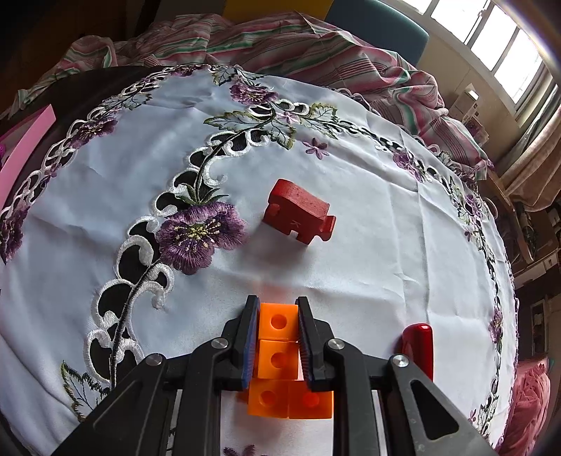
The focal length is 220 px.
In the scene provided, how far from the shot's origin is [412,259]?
0.172m

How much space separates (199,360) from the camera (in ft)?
0.217

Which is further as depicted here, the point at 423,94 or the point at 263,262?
the point at 423,94

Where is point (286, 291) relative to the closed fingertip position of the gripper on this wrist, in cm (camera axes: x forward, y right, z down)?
(0.2, 0.6, -0.8)

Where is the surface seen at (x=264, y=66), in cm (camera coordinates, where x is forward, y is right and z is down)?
(37.0, -2.5, -41.2)

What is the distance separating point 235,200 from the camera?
15.2 cm

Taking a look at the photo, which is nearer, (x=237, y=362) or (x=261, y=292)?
(x=237, y=362)

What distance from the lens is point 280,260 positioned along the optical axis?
5.52 inches

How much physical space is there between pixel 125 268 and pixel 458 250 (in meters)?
0.340

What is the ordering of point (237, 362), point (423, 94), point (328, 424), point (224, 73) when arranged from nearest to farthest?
point (237, 362) → point (328, 424) → point (224, 73) → point (423, 94)

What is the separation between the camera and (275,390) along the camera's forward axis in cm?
8.5

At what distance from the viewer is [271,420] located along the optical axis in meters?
0.091

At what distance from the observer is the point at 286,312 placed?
106 mm

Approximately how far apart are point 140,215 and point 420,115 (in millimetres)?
456

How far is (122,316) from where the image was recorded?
0.096m

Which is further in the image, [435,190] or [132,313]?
[435,190]

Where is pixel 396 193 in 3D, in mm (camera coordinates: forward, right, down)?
(208, 134, -57)

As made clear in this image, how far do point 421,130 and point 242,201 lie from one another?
38.3 centimetres

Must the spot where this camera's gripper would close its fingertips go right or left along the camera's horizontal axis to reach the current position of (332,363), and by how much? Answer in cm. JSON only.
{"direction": "right", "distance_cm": 2.0}

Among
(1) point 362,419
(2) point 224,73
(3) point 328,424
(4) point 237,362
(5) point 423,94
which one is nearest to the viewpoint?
(1) point 362,419

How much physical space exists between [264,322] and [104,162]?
0.184m

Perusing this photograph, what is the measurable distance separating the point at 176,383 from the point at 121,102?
30.1 centimetres

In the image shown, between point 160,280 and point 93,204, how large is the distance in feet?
0.285

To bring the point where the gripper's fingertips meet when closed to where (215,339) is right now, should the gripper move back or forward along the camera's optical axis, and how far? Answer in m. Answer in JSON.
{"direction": "back", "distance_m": 0.050}

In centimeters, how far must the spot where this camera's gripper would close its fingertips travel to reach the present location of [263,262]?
2.8

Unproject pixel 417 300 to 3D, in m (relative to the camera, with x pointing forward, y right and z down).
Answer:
(0.154, 0.123, 0.048)

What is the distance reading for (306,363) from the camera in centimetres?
7.5
